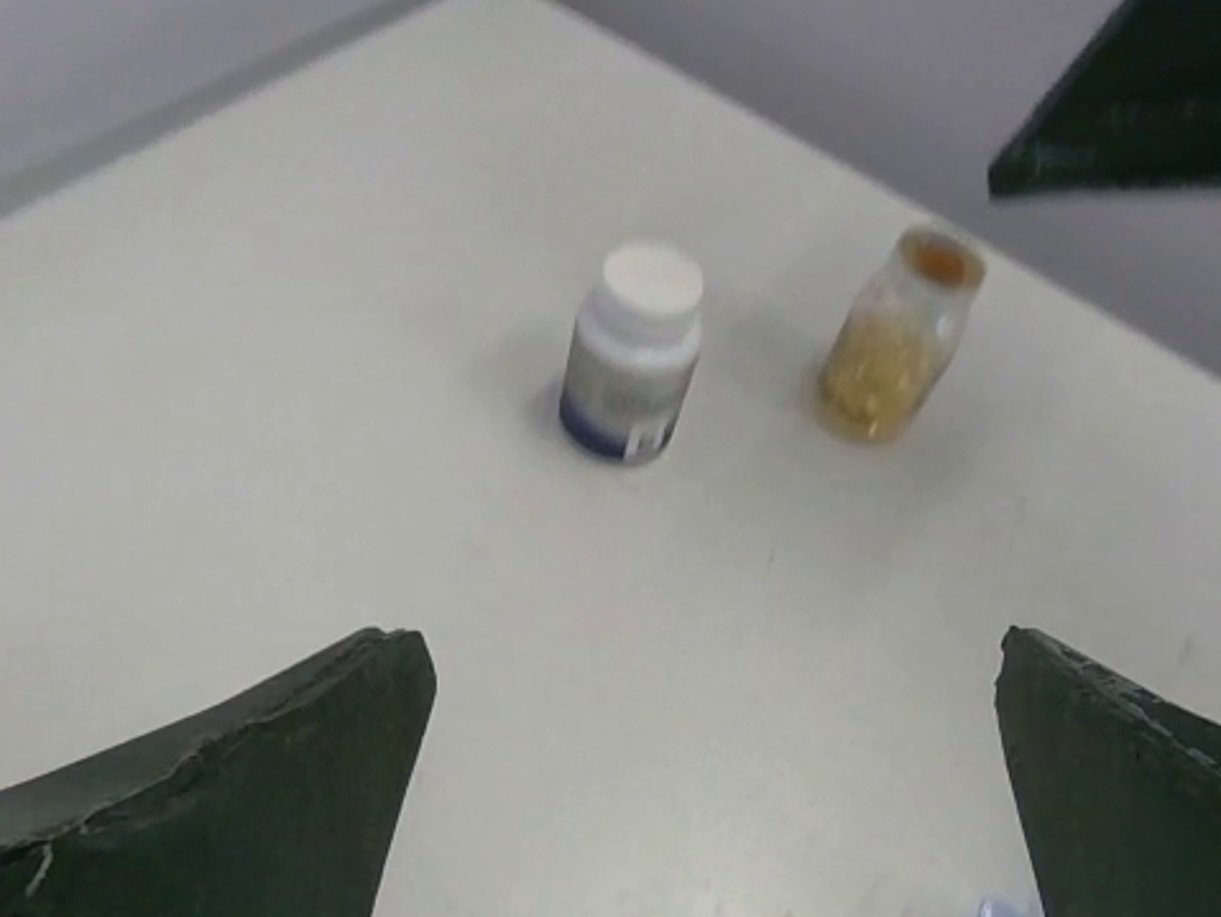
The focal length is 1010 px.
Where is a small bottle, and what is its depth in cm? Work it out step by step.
Pixel: (637, 341)
Edge pixels: (607, 457), (660, 246)
Apparent size = √((660 - 607)² + (457 - 246)²) = 218 px
Actual size ≈ 8.8 cm
Depth = focal length × actual size / apparent size = 1010 × 8.8 / 218 = 40.8 cm
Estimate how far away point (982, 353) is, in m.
0.532
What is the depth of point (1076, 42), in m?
0.540
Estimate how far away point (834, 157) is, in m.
0.645
